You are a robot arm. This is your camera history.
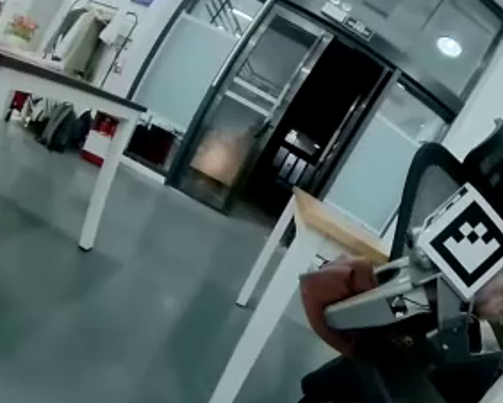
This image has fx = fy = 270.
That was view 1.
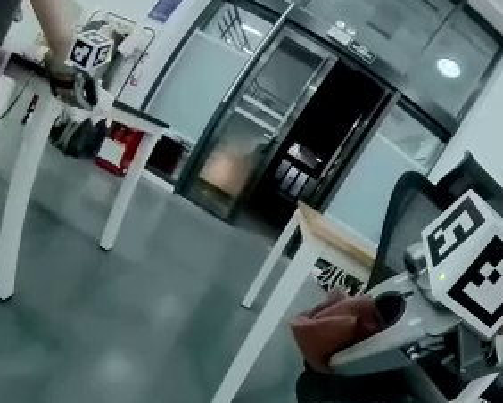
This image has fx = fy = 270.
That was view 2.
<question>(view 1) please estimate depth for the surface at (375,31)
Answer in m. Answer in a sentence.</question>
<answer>The depth of the surface at (375,31) is 2.91 m.</answer>
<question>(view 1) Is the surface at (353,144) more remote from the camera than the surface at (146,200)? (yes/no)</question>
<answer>yes</answer>
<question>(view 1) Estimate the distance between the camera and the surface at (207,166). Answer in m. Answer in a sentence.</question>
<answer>Along the camera's viewing axis, the surface at (207,166) is 3.29 m out.</answer>
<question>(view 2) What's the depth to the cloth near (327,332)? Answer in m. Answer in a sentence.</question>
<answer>From the lens, the cloth near (327,332) is about 0.21 m away.</answer>
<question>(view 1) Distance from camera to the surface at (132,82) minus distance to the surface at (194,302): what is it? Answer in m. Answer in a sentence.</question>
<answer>The difference in camera distance, the surface at (132,82) minus the surface at (194,302), is 1.82 m.</answer>
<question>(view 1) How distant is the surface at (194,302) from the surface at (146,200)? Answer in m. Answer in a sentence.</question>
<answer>The surface at (146,200) and the surface at (194,302) are 1.42 m apart.</answer>
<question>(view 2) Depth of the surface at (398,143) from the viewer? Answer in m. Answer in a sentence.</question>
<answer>Relative to the camera, the surface at (398,143) sits at a depth of 3.12 m.</answer>
